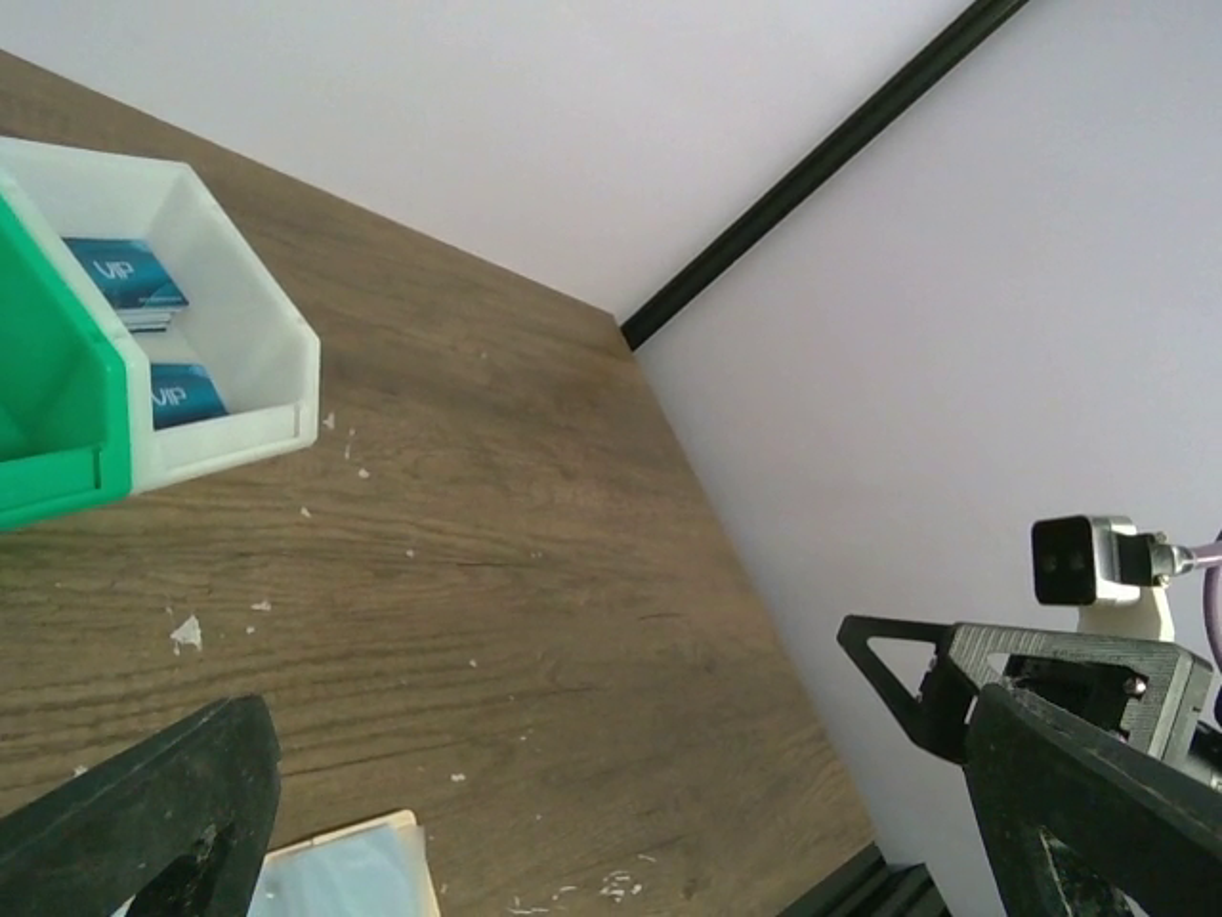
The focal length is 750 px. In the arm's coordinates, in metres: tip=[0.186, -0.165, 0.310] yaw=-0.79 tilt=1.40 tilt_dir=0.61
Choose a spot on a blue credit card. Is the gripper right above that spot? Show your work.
Blue credit card: at (184, 392)
Where the gripper would land: below the picture
Gap right in the picture ≈ -0.084 m
Gap up in the picture ≈ 0.325 m
Picture right, in the arm's axes = (cos(yaw), sin(yaw)) = (cos(-0.79), sin(-0.79)) = (0.704, -0.710)
Picture up, in the arm's axes = (-sin(yaw), cos(yaw)) = (0.710, 0.704)
Move = gap right × picture right + gap up × picture up = -0.084 × (0.704, -0.710) + 0.325 × (0.710, 0.704) = (0.172, 0.288) m
Goal = tip + move = (0.186, -0.165) + (0.172, 0.288) = (0.358, 0.123) m
Distance to move = √(0.172² + 0.288²) = 0.335 m
Lined up (within 0.02 m)? 0.335 ≥ 0.02, so no
